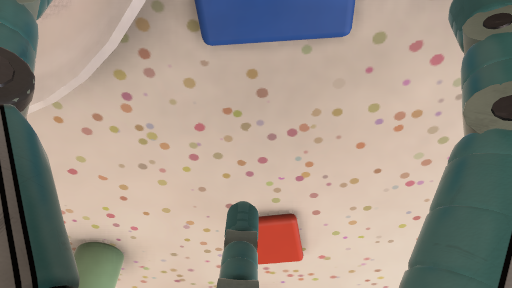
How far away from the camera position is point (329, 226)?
354 mm

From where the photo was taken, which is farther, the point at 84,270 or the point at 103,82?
the point at 84,270

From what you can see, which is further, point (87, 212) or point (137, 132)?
point (87, 212)

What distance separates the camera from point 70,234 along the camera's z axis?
0.369 metres

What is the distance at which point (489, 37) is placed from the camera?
8.3 cm

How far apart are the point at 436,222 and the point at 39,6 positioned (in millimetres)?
113

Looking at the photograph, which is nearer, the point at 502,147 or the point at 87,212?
the point at 502,147

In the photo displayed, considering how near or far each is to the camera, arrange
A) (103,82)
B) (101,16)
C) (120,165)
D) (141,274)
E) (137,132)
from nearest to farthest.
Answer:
(101,16) < (103,82) < (137,132) < (120,165) < (141,274)

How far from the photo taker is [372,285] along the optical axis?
18.00 inches

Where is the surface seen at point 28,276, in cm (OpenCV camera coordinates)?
(-3.3, 1.9, 4.8)

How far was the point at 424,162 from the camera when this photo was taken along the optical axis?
0.930 ft

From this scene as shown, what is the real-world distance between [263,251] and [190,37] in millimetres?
254

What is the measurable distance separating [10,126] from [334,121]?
220 millimetres

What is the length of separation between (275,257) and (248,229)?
0.741ft

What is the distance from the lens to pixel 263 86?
0.231 meters

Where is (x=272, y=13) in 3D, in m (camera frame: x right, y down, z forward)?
(0.009, -0.073, 0.183)

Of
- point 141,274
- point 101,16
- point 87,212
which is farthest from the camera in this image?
point 141,274

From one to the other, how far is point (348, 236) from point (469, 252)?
33.5cm

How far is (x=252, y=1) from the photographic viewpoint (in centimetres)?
17.8

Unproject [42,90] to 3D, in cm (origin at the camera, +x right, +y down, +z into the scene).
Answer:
(-10.9, -2.7, 16.8)

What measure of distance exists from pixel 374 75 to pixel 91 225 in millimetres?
321

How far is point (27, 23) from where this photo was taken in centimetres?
8.1

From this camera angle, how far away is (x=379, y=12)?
194 millimetres
